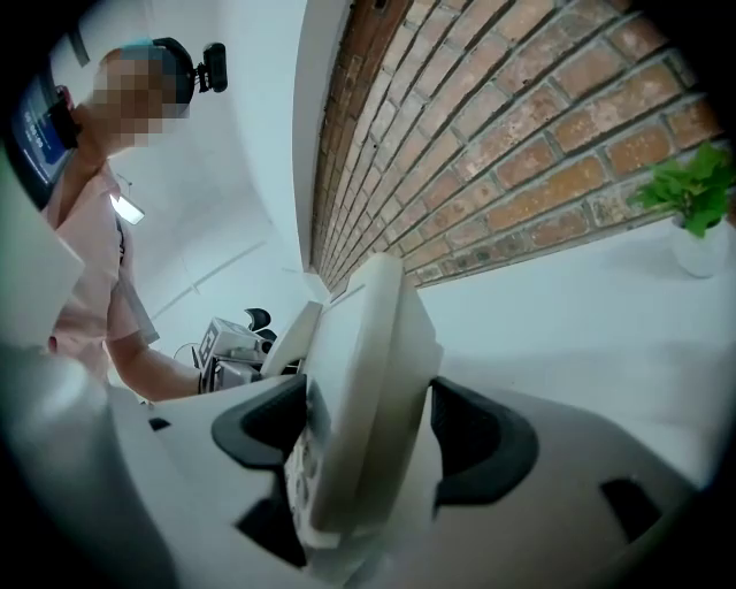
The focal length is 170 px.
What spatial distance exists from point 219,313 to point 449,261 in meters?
2.660

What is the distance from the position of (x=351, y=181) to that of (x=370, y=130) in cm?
21.9

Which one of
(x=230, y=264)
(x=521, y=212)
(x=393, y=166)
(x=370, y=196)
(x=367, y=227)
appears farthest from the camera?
(x=230, y=264)

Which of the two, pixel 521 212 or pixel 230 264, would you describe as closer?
pixel 521 212

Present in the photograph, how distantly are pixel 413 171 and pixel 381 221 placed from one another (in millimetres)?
226

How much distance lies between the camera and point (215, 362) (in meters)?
0.147

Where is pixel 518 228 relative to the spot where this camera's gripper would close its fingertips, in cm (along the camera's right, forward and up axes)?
(27.9, 14.0, 17.0)

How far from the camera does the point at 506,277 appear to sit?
0.282 metres

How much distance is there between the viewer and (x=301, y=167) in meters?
0.599

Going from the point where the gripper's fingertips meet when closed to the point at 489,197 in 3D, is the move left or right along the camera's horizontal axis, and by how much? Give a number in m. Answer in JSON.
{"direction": "right", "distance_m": 0.233}

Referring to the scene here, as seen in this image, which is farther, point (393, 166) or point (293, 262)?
point (293, 262)

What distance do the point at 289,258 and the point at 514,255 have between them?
240.5cm

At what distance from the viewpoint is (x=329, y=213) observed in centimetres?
88.2

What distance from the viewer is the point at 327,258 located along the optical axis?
1.409m

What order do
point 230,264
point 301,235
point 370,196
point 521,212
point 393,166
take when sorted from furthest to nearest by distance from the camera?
point 230,264
point 301,235
point 370,196
point 393,166
point 521,212

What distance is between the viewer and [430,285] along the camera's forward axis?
548 mm

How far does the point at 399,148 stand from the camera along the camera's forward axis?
1.141ft

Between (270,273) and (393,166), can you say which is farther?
(270,273)

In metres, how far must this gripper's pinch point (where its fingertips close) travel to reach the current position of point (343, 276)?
1.215

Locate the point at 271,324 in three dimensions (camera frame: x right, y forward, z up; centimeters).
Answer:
(-124.4, 206.7, -41.7)

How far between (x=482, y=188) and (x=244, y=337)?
1.499 feet

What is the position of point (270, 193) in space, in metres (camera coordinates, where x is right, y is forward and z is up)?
(-0.810, 1.225, 0.826)

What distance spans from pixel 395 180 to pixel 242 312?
2397 mm

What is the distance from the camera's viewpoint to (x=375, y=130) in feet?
1.179

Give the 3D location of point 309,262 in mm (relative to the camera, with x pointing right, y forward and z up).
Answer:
(-705, 2033, 364)

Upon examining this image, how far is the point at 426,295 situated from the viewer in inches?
20.61
